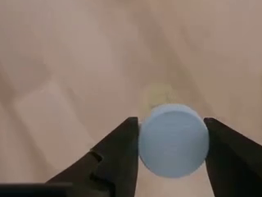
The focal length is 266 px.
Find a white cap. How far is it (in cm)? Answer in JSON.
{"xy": [173, 139], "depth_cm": 9.2}
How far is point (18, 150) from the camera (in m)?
0.21
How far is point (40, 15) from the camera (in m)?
0.20
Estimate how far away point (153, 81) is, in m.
0.21
